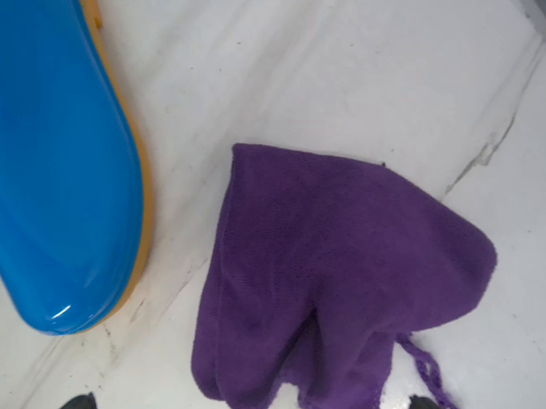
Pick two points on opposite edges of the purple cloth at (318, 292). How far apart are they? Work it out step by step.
Real size ≈ 12.5 cm
Endpoints: (208, 272), (455, 318)
Apparent size = √((455 − 208)² + (318 − 272)²) = 251 px
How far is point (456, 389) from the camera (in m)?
0.166
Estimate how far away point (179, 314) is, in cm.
19.0
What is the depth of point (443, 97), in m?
0.177
